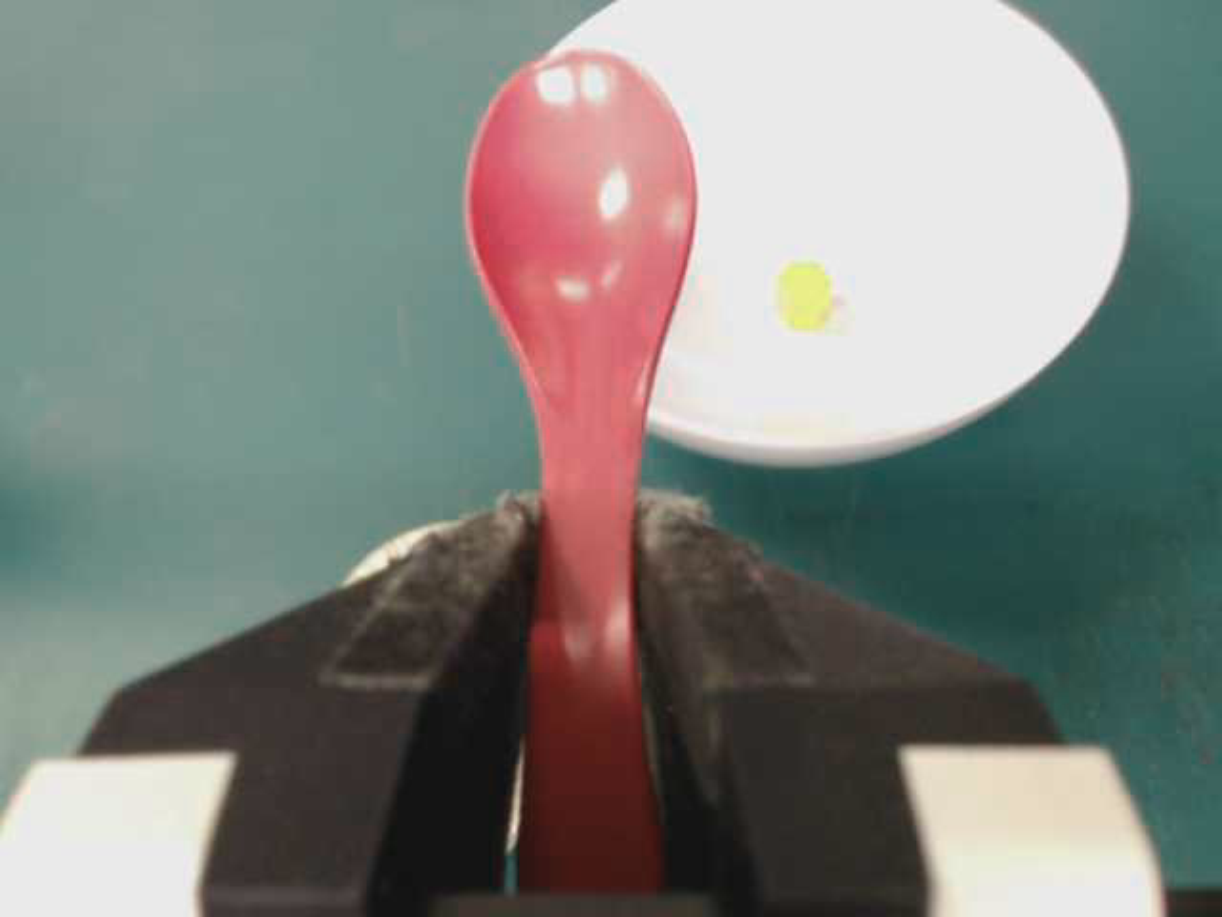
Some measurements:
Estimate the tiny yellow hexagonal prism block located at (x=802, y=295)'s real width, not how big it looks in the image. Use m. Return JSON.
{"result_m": 0.015}
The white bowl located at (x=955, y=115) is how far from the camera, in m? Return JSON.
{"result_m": 0.337}
